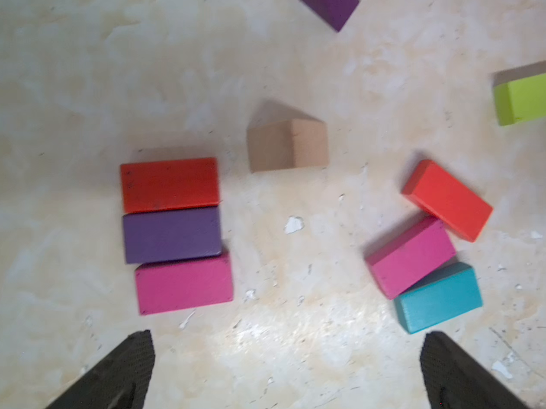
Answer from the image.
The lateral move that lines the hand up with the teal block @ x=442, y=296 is 12 cm right.
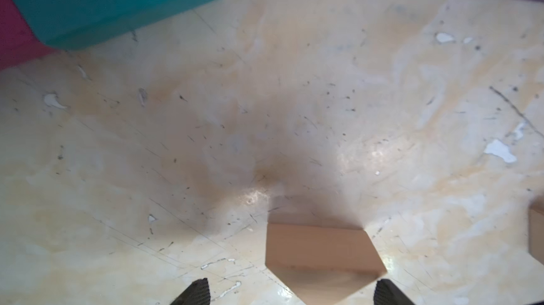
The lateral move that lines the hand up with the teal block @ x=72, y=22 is 7 cm left.
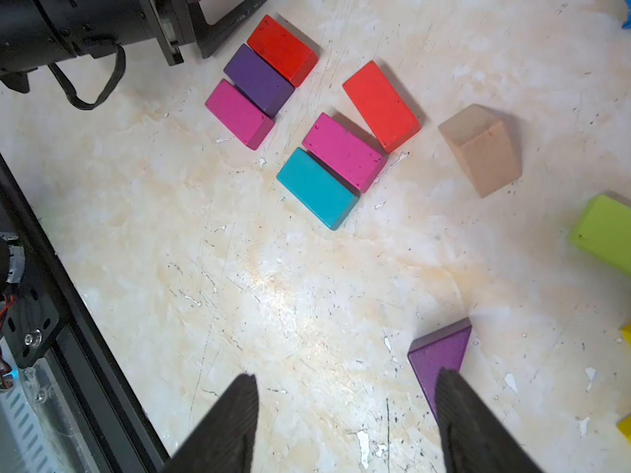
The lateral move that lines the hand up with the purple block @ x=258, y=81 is 7 cm left.
